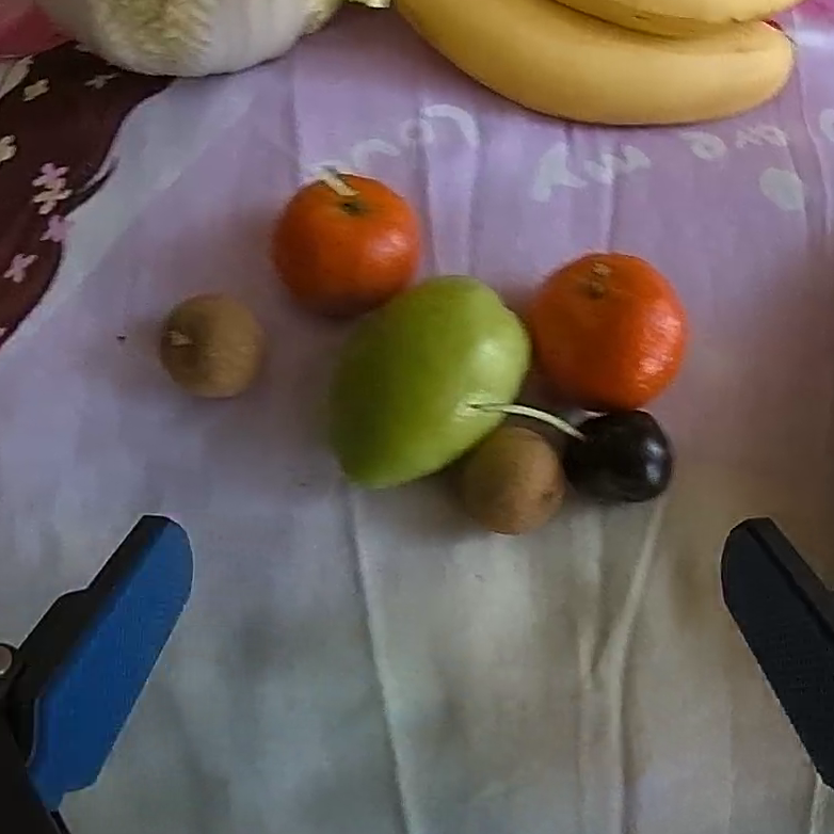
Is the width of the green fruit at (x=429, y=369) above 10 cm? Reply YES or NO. NO
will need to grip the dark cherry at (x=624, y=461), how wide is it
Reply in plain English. Edge to edge, the dark cherry at (x=624, y=461) spans 3 cm.
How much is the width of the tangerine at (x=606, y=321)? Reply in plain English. For the tangerine at (x=606, y=321), the width is 4 cm.
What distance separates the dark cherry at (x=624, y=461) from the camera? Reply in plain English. The distance from the camera to the dark cherry at (x=624, y=461) is 15 cm.
